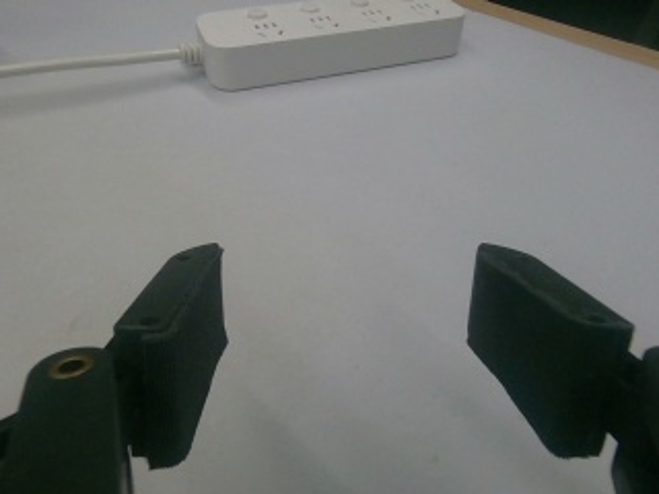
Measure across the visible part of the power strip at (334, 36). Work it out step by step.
Physical size ≈ 19.2 cm
Edges: (203, 54), (462, 19)
Apparent size = √((462 - 203)² + (54 - 19)²) = 261 px
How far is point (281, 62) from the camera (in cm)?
30.6
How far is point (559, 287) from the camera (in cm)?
8.1
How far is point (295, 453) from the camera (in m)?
0.143
